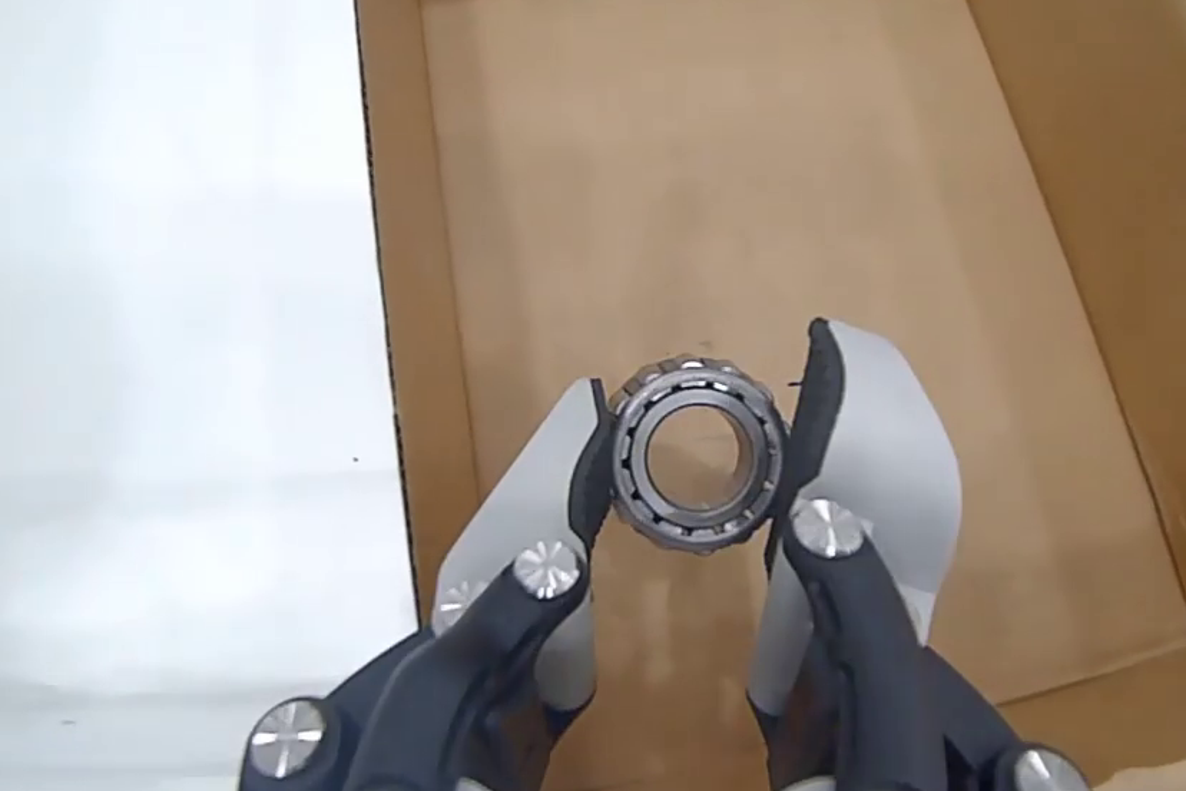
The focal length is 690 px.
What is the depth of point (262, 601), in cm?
19.4
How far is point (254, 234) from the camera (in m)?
0.223
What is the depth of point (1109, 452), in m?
0.202
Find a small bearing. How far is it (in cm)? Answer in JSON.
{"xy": [671, 386], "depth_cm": 12.2}
